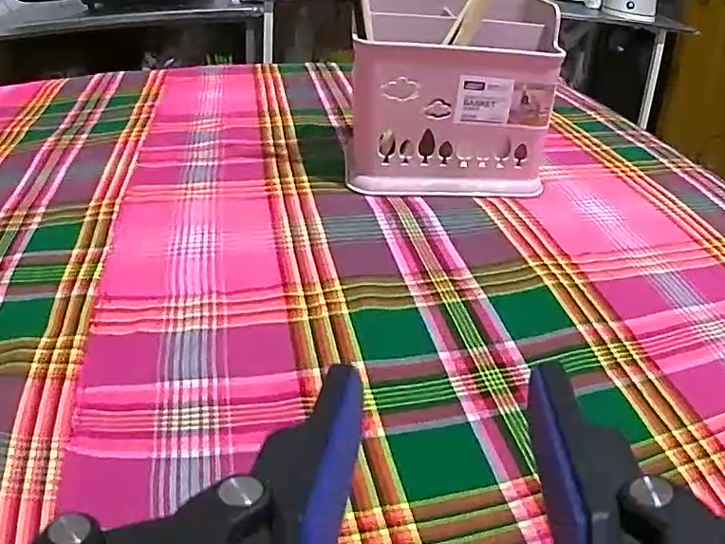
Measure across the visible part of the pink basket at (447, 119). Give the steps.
Physical span ≈ 13.8 cm
Opposite edges: (353, 86), (553, 98)
Apparent span = sqrt((553 - 353)^2 + (98 - 86)^2) = 200 px
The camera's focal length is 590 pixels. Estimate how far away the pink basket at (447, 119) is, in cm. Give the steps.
Depth = focal length * physical span / apparent span = 590 * 13.8 / 200 = 40.7 cm
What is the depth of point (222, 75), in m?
0.636
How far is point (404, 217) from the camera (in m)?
0.381
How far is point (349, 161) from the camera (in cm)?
42.6
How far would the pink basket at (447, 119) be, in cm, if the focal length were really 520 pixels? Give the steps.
Depth = focal length * physical span / apparent span = 520 * 13.8 / 200 = 35.9 cm
